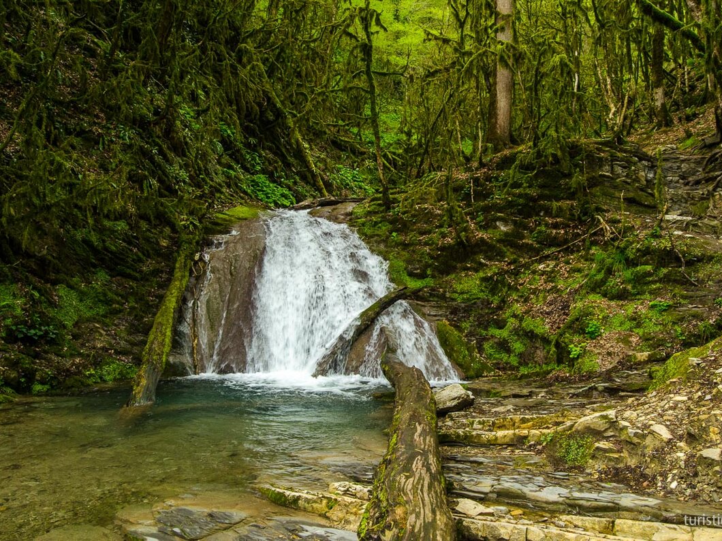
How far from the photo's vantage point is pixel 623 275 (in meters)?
7.70

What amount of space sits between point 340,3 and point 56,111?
31.8 feet

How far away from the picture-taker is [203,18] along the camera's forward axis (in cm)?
1504

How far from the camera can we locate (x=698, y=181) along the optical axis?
30.7ft

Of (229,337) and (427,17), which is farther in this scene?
(427,17)

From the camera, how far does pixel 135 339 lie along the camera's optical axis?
27.3 ft

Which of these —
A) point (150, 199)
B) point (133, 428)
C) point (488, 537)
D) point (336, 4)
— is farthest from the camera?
point (336, 4)

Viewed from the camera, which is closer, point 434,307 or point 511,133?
point 434,307

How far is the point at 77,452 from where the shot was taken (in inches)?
174

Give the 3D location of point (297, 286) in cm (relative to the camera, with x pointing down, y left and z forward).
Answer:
(35, 141, 1047)

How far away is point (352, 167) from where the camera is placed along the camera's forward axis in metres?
20.5

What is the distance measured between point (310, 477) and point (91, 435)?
8.67 ft

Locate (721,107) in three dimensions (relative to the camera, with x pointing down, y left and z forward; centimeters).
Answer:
(-328, -723, 918)

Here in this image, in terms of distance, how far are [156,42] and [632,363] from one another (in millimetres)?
10117

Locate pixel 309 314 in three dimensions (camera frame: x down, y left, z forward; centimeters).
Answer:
(92, 108, 995)

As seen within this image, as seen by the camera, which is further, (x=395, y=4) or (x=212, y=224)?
(x=395, y=4)

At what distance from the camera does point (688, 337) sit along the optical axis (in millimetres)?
6333

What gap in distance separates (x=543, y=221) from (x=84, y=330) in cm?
870

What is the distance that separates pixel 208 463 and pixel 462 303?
243 inches

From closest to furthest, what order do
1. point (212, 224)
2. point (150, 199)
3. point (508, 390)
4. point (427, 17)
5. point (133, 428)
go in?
point (133, 428), point (508, 390), point (150, 199), point (212, 224), point (427, 17)

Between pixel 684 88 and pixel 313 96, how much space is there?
11750 mm

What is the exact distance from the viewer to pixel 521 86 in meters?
10.9

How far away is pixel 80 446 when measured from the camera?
15.1 ft
